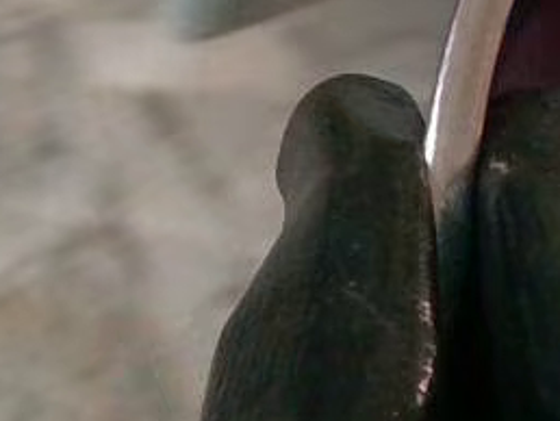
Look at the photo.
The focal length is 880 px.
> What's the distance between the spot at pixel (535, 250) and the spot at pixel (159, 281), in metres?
0.872 m
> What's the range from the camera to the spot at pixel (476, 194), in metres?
0.078 m
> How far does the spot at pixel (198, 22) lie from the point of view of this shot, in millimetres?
1054 mm
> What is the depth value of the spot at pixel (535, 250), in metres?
0.066 m
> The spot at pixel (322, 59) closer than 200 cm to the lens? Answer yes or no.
yes
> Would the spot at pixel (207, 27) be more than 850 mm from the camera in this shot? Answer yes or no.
yes
